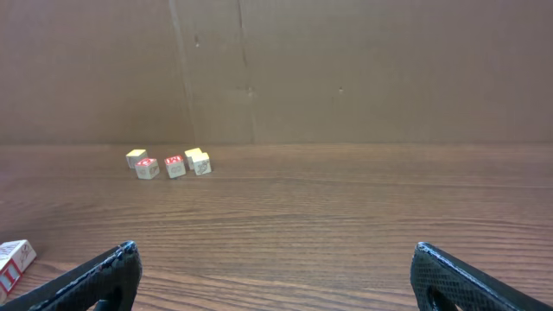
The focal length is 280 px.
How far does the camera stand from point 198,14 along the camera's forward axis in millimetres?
555

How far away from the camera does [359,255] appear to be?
0.33 m

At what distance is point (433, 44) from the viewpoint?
504 mm

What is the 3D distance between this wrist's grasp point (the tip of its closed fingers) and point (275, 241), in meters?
0.28

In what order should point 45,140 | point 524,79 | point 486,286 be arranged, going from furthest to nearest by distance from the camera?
1. point 45,140
2. point 524,79
3. point 486,286

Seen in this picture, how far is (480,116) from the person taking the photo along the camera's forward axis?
0.54 meters

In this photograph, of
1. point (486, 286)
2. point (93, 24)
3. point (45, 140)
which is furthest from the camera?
point (45, 140)

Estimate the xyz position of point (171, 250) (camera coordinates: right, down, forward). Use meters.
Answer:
(-0.133, 0.124, 0.362)

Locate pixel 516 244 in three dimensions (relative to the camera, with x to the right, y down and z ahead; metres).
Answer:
(0.282, 0.104, 0.323)

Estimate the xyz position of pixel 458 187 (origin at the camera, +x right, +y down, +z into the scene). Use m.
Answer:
(0.286, 0.052, 0.432)

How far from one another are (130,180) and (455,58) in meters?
0.65

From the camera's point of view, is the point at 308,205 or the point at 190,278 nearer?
the point at 190,278

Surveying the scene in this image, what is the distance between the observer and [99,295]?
74mm

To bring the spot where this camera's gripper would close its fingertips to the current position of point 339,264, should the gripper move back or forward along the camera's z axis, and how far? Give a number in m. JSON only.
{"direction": "forward", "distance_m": 0.224}

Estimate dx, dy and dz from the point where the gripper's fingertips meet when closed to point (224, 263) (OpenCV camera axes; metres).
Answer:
(-0.059, 0.096, 0.239)

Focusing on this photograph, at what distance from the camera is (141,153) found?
0.57m

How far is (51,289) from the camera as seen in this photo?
0.202ft

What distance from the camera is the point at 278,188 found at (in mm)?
472

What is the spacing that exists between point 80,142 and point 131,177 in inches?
12.97

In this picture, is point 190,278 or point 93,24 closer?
point 190,278

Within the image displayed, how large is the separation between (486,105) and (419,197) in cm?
26.9

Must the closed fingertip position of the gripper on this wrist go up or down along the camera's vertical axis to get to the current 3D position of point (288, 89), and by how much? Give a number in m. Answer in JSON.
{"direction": "up", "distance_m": 0.171}

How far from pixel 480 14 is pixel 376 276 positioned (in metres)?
0.47

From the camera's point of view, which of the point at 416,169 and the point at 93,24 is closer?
the point at 416,169

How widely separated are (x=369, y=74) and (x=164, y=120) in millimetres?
474

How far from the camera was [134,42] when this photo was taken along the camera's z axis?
604 mm

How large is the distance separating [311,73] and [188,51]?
263mm
